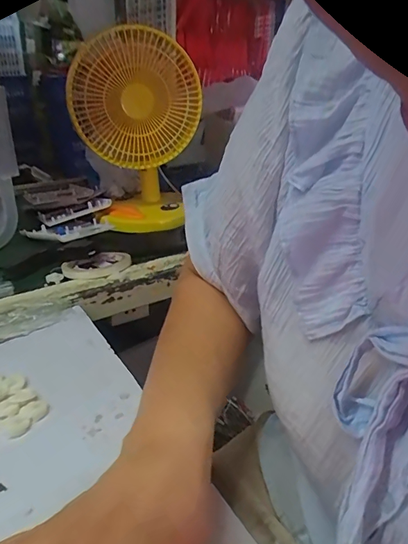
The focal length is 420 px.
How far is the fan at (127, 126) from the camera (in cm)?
74.7
